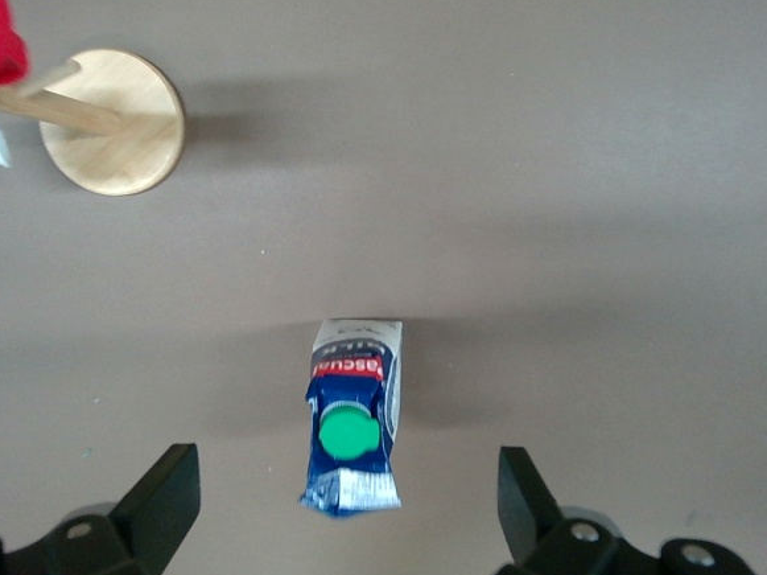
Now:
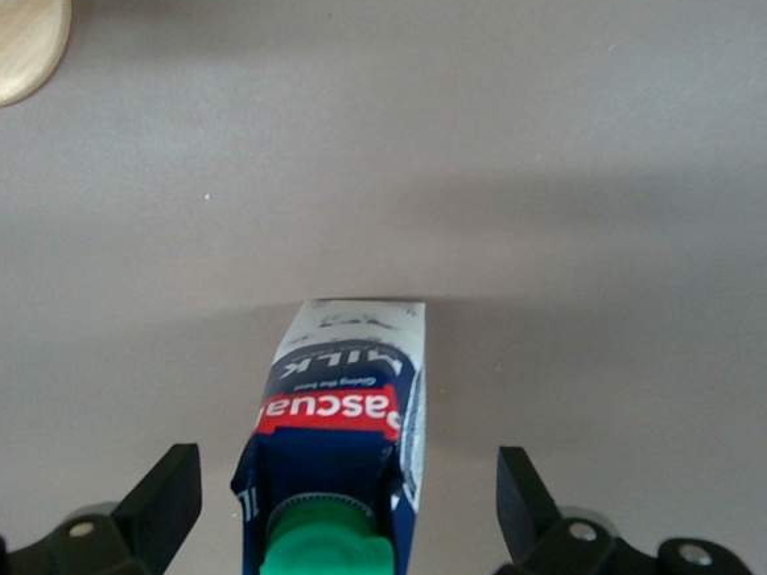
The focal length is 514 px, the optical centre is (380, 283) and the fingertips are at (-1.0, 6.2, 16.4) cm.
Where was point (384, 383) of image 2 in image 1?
[376, 355]
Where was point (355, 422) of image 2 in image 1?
[362, 372]
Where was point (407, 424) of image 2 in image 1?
[388, 386]
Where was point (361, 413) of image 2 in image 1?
[364, 369]
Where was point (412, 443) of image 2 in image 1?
[391, 401]
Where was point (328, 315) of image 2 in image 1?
[341, 327]
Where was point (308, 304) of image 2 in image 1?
[326, 321]
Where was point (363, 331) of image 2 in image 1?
[364, 334]
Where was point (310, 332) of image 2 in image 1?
[333, 335]
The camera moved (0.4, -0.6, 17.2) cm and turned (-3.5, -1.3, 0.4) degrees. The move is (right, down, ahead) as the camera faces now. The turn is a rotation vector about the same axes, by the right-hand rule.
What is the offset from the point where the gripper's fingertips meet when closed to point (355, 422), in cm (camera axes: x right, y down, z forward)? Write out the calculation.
Same point in image 1: (362, 372)
Lens distortion: small
With the camera's turn undone = (362, 372) rotated by (3.5, 1.3, -0.4) degrees = (374, 340)
Disparity in y = 340 − 422 = -82 px
Pixels from centre = 340 − 283 = 57 px
Depth = (focal length × move down − pixels from centre × move ahead) / disparity = (514 × (-0.6) − 57 × 17.2) / (-82) = (-308.4 − 980.4) / (-82) = -1288.8 / (-82) = 15.7 cm
Right of the camera = (x − centre x) × depth / focal length = (355 − 380) × 15.7 / 514 = -0.8 cm
Down from the camera = (y − centre y) × depth / focal length = (422 − 283) × 15.7 / 514 = 4.2 cm
Offset = (right, down, depth) − fingertips = (-0.8, 4.2, 15.7) − (-1.0, 6.2, 16.4) = (0.2, -2.0, -0.7) cm
Is that point where the fingertips would close? no
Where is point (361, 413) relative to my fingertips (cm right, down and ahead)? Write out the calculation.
Same point in image 1: (364, 369)
Lens distortion: small
With the camera's turn undone = (364, 369) rotated by (3.5, 1.3, -0.4) degrees = (376, 337)
Disparity in y = 337 − 413 = -76 px
Pixels from centre = 337 − 283 = 54 px
Depth = (focal length × move down − pixels from centre × move ahead) / disparity = (514 × (-0.6) − 54 × 17.2) / (-76) = (-308.4 − 928.8) / (-76) = -1237.2 / (-76) = 16.3 cm
Right of the camera = (x − centre x) × depth / focal length = (361 − 380) × 16.3 / 514 = -0.6 cm
Down from the camera = (y − centre y) × depth / focal length = (413 − 283) × 16.3 / 514 = 4.1 cm
Offset = (right, down, depth) − fingertips = (-0.6, 4.1, 16.3) − (-1.0, 6.2, 16.4) = (0.4, -2.1, -0.1) cm
Is that point where the fingertips would close? no
